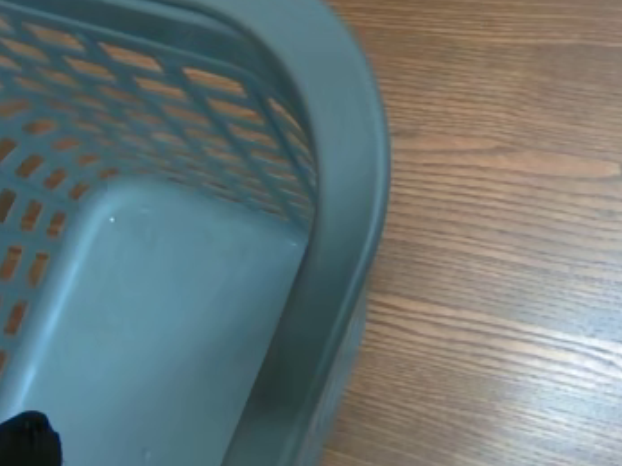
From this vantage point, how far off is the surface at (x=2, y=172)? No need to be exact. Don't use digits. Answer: Fifteen inches
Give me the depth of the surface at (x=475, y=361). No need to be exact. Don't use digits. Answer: Fifteen inches
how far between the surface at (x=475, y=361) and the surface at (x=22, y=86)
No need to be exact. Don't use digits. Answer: Twelve inches
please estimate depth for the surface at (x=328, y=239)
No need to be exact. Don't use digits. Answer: Five inches
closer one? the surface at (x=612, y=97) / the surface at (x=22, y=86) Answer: The surface at (x=22, y=86)
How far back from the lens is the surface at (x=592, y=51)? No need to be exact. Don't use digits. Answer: Sixteen inches
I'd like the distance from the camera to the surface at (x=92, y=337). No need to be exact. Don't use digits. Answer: Eighteen inches
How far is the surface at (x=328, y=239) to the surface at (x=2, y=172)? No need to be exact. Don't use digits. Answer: Thirteen inches
